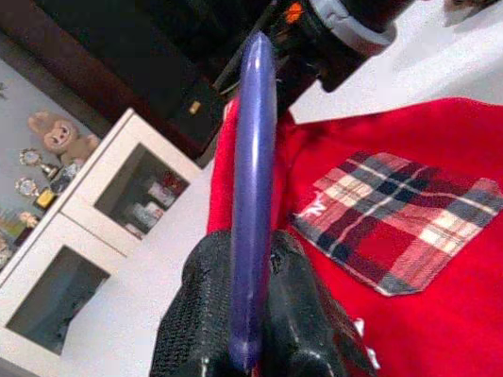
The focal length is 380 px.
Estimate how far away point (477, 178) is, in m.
0.219
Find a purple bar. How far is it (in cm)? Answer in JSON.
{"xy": [258, 119], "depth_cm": 5.7}
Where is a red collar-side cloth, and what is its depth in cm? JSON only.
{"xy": [440, 339], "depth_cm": 18.0}
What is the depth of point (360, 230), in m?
0.244
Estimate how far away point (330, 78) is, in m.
0.264
